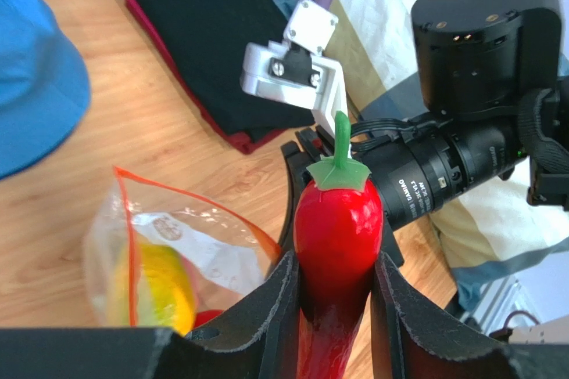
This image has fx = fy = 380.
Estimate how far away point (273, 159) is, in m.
0.56
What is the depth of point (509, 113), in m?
0.20
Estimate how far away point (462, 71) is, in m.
0.18
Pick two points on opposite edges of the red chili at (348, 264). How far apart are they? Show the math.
Real size ≈ 2.5 cm
Opposite edges: (300, 264), (374, 264)
Size in pixels = 374 − 300 = 74 px
